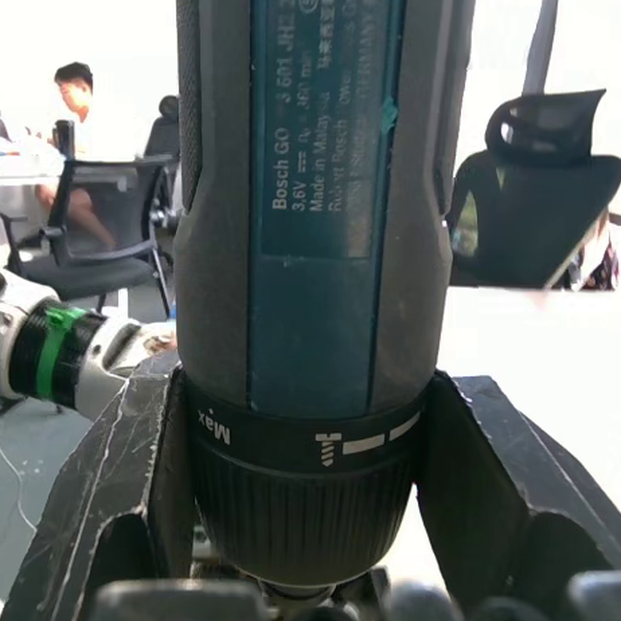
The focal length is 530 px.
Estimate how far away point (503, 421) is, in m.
0.068
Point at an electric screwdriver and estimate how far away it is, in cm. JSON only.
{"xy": [323, 88], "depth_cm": 5.8}
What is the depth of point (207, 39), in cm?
6.1
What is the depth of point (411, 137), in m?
0.061
